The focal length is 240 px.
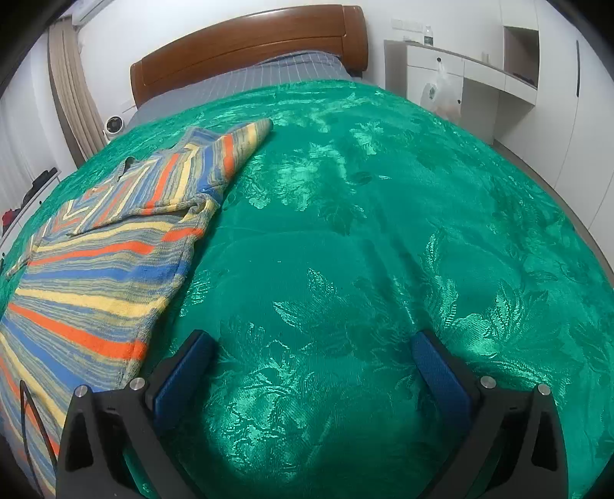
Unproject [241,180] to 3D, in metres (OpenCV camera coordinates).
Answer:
(-0.060, -0.071, 0.191)

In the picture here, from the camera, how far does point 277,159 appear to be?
0.208m

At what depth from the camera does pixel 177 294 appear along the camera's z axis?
4.55 inches

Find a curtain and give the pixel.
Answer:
(72,96)

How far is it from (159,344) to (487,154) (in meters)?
0.336

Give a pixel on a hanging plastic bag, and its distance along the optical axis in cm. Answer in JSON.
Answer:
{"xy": [437, 93], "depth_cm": 95.9}

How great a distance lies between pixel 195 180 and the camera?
0.629 ft

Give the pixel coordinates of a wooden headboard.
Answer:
(250, 42)

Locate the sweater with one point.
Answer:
[100,260]

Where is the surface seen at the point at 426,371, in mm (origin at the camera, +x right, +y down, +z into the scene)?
(44, 41, 73)

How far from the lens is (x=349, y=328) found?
94 millimetres

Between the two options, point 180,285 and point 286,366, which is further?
point 180,285

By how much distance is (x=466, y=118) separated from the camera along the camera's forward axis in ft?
4.729

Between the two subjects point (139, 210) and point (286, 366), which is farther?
point (139, 210)

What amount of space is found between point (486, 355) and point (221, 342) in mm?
114

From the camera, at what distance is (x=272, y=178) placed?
185 mm

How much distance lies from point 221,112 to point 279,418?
0.618 m

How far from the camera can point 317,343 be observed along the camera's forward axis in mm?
91

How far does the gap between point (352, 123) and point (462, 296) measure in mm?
241

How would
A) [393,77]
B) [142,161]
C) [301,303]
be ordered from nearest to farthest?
1. [301,303]
2. [142,161]
3. [393,77]

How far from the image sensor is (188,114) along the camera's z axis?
627 millimetres
